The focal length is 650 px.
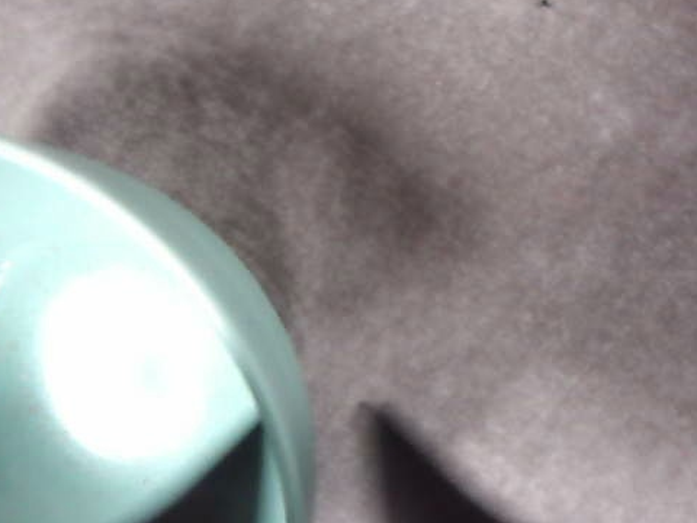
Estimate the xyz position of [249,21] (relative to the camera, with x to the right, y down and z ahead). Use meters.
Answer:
(-0.020, -0.049, 0.134)

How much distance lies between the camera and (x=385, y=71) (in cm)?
13.1

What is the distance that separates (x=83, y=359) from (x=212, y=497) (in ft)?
0.262

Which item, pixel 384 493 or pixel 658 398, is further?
pixel 658 398

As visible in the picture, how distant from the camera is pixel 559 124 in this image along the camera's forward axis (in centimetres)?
12.7

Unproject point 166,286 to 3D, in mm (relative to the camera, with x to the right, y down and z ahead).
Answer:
(-40, 6, 141)

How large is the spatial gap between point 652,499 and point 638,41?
9.1 centimetres

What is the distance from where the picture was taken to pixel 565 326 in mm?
135

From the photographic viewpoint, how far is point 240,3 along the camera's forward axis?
13.4 cm

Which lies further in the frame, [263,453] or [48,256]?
[48,256]

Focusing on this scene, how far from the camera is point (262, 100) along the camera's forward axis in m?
0.137

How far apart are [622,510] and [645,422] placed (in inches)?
0.81

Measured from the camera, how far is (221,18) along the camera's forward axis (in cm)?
13.5

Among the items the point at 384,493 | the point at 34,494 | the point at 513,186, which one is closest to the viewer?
the point at 384,493

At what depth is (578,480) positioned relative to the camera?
0.461ft

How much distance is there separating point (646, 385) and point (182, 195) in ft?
0.344

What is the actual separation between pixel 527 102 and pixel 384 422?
0.216 feet

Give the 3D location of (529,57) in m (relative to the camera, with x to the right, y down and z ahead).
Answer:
(0.034, -0.038, 0.125)

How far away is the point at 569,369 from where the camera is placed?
13.6 centimetres

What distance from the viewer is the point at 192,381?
14.8 centimetres

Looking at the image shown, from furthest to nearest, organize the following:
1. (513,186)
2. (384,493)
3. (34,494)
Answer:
1. (34,494)
2. (513,186)
3. (384,493)

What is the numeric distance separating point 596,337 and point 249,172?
3.12 inches

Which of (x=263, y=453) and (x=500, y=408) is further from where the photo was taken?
(x=500, y=408)
